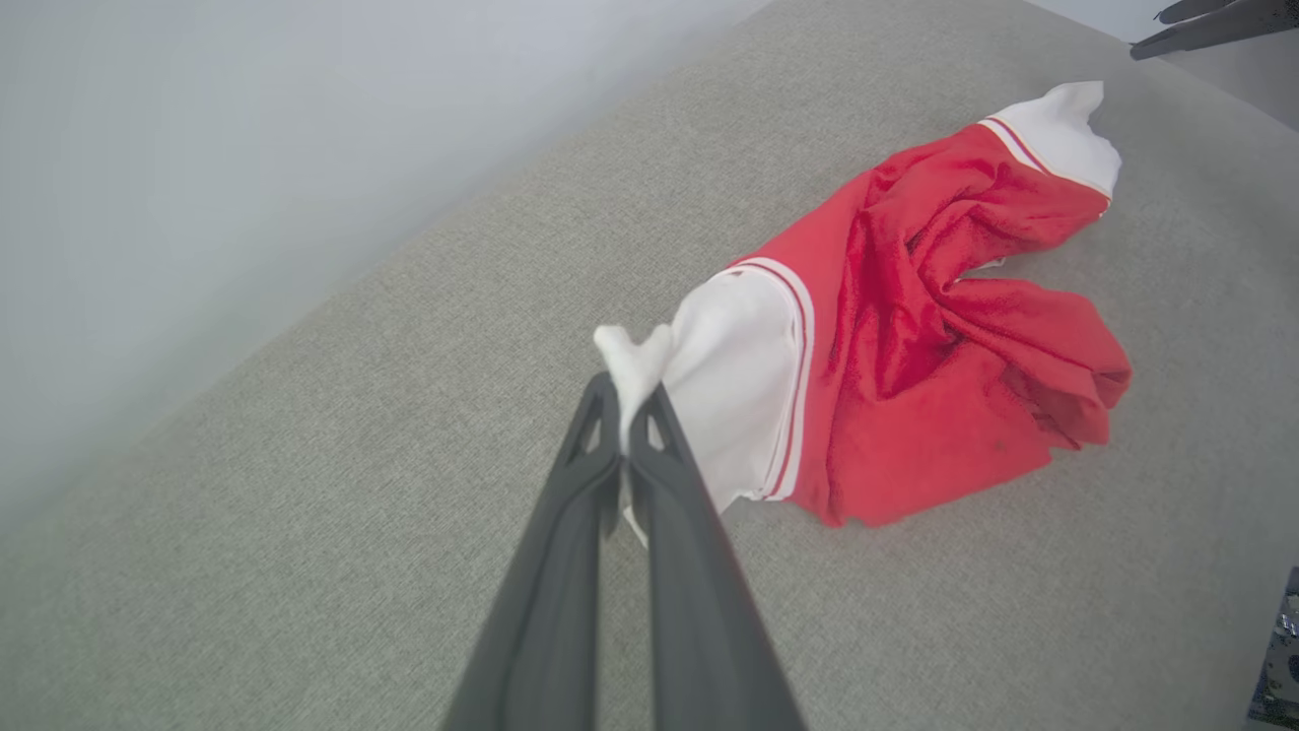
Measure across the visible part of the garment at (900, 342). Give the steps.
Real size ≈ 16.7 cm
Opposite edges: (838, 191), (964, 495)
Size in the image = √((964 − 838)² + (495 − 191)²) = 329 px
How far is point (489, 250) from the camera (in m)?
0.332
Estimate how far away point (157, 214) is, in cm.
35.3
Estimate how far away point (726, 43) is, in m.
0.439
